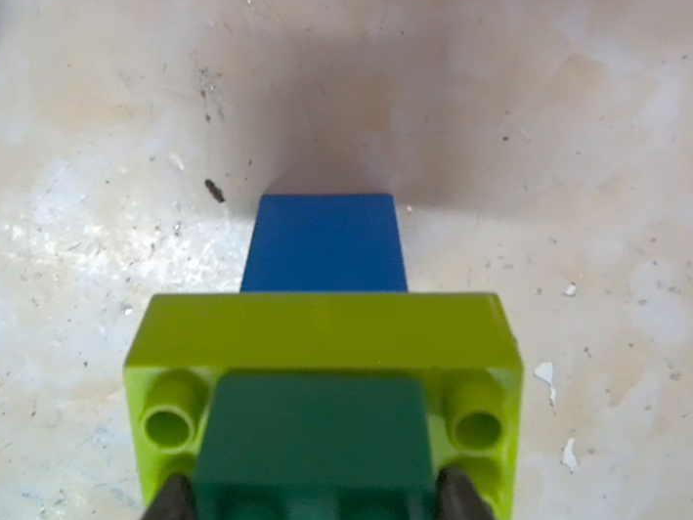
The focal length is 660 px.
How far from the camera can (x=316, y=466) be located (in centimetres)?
8.6

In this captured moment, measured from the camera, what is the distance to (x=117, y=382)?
184 millimetres

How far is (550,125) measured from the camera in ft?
0.499

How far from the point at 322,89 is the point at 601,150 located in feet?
0.220

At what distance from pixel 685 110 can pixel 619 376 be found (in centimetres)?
7.0

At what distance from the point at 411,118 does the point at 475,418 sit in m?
0.072

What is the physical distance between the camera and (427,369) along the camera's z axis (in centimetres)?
9.6

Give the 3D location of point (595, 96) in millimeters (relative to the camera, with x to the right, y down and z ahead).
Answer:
(56, -35, 149)

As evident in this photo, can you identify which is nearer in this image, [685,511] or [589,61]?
[589,61]

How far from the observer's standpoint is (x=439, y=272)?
0.558ft

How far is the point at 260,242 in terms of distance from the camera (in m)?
0.139

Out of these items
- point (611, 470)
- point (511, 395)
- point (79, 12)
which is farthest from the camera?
point (611, 470)

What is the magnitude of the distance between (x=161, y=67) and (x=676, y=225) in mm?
128

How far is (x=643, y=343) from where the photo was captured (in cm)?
18.2

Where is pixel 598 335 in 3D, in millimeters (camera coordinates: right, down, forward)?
(65, 17, 181)

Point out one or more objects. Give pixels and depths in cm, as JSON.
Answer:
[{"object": "lime brick", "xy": [311, 329], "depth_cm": 10.1}]

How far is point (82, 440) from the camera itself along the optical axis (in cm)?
19.3

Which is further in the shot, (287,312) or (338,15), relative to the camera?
(338,15)
